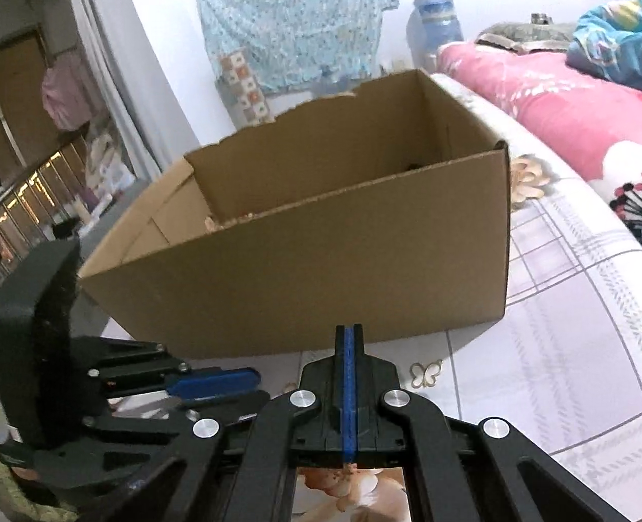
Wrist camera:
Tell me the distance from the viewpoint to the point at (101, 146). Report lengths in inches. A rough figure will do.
66 in
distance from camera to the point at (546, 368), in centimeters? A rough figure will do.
12 cm
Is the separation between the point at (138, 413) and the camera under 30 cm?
yep
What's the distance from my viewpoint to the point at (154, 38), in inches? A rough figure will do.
53 in
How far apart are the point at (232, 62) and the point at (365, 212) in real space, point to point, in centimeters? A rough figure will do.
219 cm
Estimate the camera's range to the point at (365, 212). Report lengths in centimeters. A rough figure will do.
12 cm
